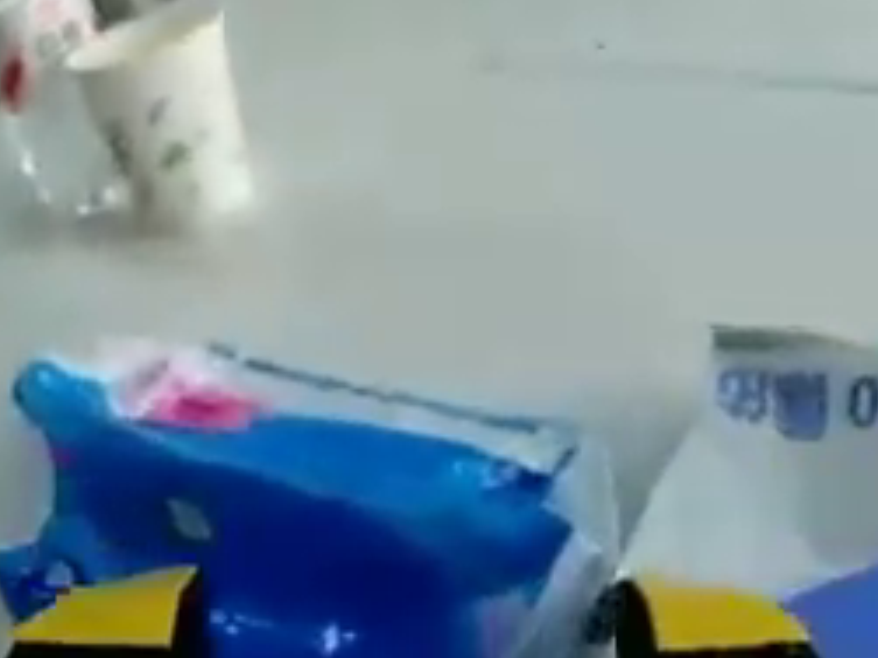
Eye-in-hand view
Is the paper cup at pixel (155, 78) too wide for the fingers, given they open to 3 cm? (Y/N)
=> Y
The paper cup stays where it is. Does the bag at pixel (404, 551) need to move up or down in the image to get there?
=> up
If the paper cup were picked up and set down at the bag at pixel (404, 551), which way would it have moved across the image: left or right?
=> right
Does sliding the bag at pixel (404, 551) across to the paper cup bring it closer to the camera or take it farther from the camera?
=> farther
